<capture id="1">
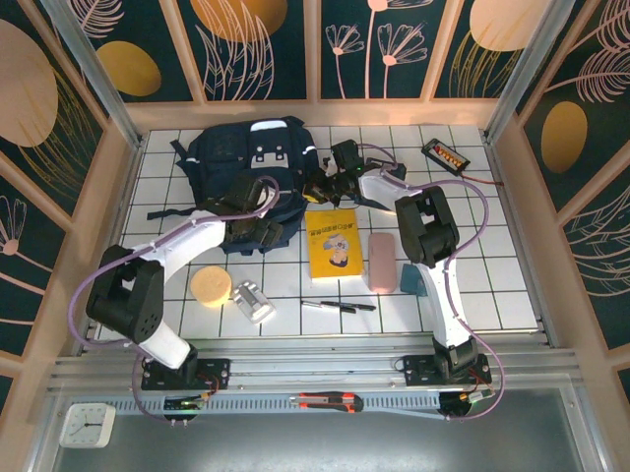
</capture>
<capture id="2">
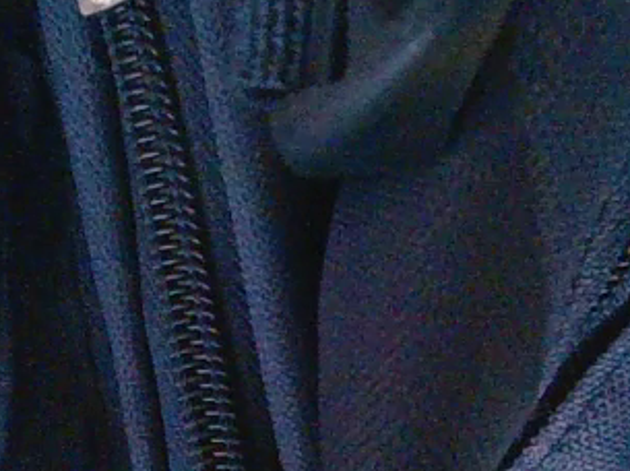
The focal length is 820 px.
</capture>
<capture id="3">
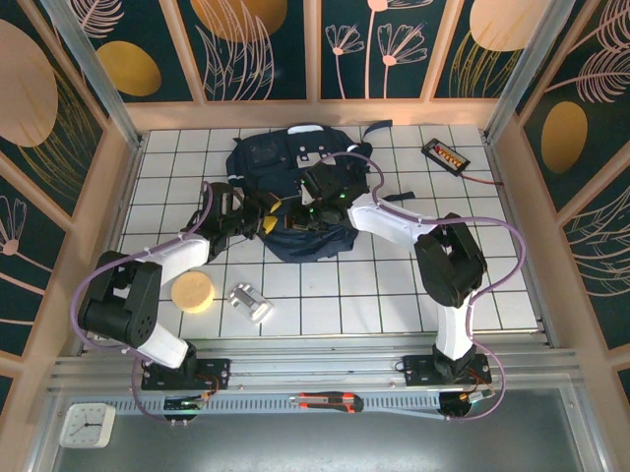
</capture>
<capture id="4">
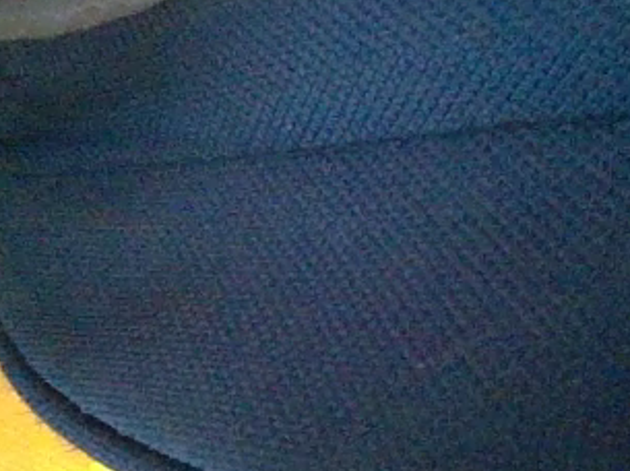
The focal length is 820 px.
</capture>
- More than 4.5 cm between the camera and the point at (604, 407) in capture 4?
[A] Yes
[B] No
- A
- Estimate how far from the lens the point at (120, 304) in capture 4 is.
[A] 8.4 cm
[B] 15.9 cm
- A
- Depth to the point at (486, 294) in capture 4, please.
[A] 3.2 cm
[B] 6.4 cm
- B
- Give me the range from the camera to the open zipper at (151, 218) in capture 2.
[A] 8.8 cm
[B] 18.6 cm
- A
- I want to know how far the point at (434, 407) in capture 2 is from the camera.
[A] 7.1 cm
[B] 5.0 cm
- A
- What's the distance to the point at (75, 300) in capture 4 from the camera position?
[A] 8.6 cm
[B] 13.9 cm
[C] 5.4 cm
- A
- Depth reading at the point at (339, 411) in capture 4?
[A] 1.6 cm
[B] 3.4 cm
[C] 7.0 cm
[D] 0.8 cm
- C
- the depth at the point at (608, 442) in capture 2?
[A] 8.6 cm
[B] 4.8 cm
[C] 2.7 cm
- A
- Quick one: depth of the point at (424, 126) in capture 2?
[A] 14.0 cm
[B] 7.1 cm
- B
